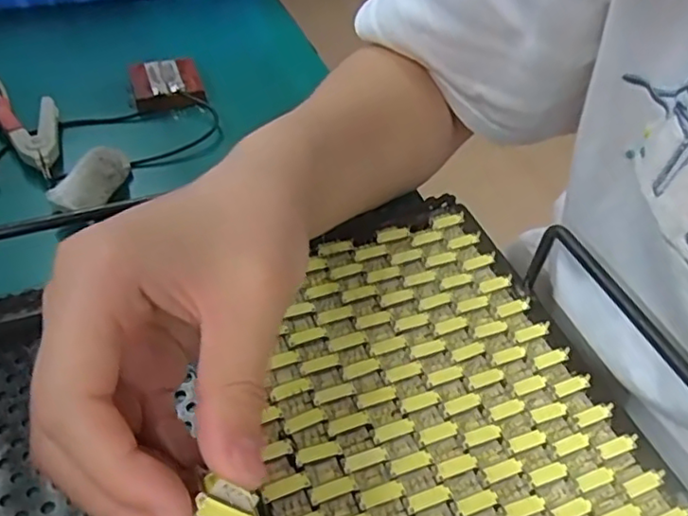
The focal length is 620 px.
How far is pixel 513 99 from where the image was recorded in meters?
0.33

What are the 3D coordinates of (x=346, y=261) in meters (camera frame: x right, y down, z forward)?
(0.001, 0.003, 0.328)

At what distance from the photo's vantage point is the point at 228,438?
0.17 m

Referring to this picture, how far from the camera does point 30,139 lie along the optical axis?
39.3cm

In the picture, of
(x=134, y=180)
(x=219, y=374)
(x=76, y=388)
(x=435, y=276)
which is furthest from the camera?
(x=134, y=180)

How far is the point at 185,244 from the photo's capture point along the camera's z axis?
185 millimetres

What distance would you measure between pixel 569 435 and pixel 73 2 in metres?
0.54

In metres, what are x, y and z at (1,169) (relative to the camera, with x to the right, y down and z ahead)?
(-0.215, -0.055, 0.390)

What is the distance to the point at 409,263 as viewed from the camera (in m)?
0.33

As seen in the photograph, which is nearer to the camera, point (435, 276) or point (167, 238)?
point (167, 238)

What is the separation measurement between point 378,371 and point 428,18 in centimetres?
18.5

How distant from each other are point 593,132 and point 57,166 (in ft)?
1.03

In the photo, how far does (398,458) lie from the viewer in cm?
25.1

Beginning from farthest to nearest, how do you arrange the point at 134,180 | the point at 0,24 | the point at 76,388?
the point at 0,24 → the point at 134,180 → the point at 76,388

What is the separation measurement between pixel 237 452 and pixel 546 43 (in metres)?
0.23

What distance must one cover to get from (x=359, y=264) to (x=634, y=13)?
163mm

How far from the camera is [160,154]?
0.41 metres

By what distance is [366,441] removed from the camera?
0.26 meters

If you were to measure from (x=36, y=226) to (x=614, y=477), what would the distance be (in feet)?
0.89

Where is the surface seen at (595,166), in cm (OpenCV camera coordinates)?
(12.6, -4.5, 31.7)

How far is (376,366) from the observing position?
28.3 centimetres

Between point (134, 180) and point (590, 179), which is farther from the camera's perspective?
point (134, 180)

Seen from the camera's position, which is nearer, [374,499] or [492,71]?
[374,499]
